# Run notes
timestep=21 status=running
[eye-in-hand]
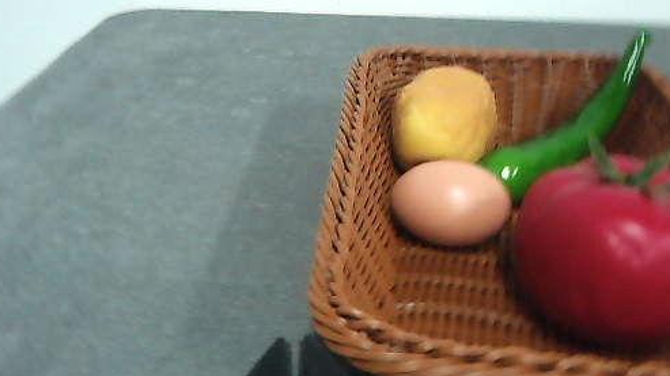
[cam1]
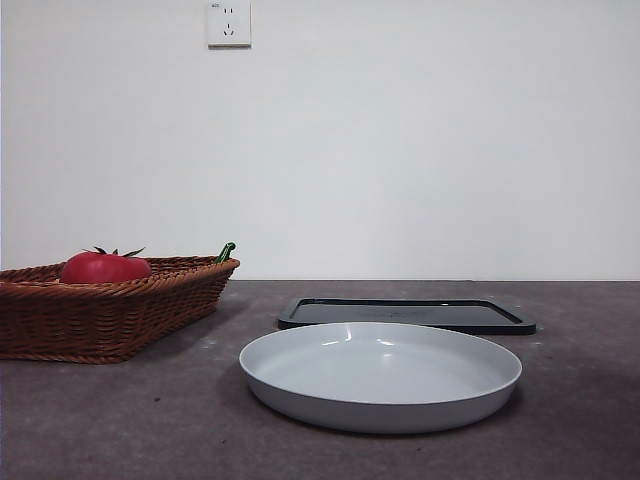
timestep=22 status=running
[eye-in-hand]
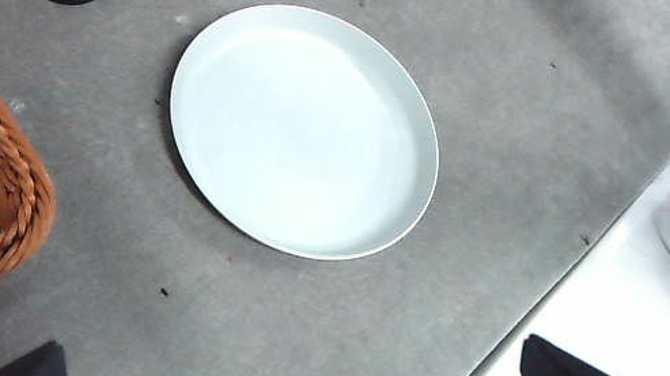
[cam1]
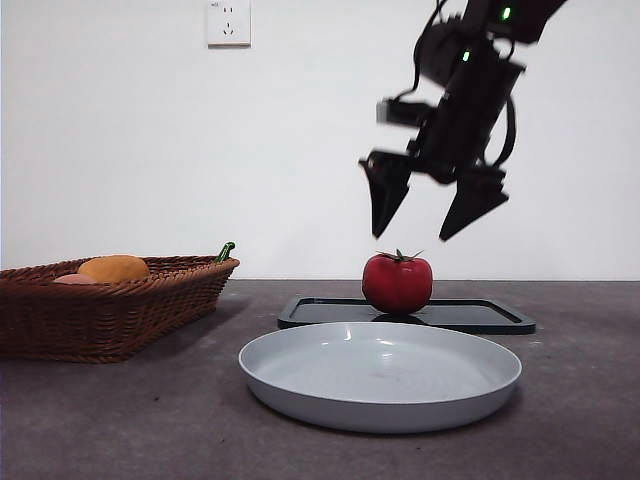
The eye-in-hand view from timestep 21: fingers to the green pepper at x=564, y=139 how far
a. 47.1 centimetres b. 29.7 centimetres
b
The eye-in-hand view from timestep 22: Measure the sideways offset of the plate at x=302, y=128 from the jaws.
0.3 centimetres right
